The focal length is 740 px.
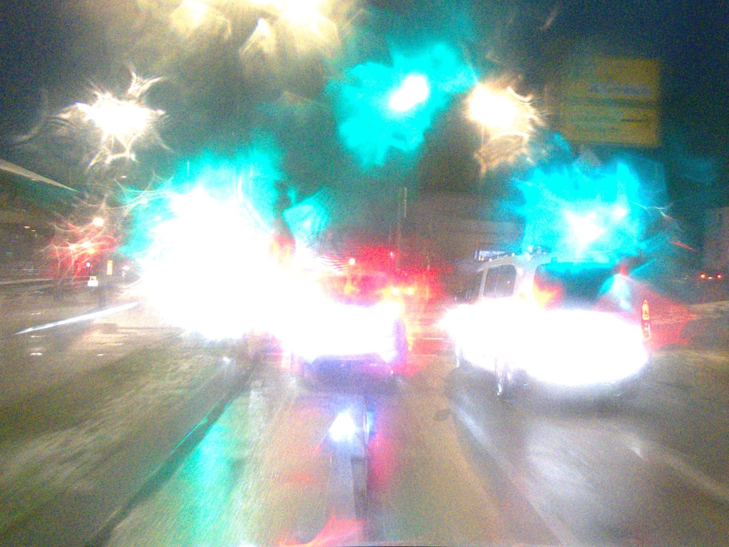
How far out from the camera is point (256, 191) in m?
33.1

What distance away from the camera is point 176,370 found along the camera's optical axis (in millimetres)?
10681

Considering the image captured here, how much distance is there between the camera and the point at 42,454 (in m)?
5.77

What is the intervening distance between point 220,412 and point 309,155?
52.3m

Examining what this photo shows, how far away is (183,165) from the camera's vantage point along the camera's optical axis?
32703 millimetres

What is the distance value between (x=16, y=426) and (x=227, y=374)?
3.93 metres

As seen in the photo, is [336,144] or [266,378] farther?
[336,144]

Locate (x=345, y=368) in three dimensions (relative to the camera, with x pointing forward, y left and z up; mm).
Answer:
(10131, 256, -1250)

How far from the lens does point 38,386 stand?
10.2 m

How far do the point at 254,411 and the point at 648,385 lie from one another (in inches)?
176

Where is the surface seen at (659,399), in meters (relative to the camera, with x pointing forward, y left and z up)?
(8.29, -3.37, -1.38)

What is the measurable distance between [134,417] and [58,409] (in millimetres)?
983

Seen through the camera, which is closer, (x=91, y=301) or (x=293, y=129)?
(x=91, y=301)

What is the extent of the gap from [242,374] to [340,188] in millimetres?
48327

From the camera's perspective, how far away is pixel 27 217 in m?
26.2

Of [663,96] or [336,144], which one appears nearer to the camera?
[663,96]

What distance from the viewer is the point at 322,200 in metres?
55.7

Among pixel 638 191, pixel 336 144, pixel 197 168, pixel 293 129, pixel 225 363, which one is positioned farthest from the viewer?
pixel 293 129

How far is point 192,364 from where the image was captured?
11.4m

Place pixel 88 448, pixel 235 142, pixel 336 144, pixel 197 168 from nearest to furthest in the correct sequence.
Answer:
pixel 88 448, pixel 235 142, pixel 197 168, pixel 336 144

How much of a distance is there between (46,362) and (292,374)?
535 cm

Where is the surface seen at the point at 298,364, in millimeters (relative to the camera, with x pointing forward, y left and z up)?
(10162, 907, -1191)

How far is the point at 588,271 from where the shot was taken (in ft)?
27.2
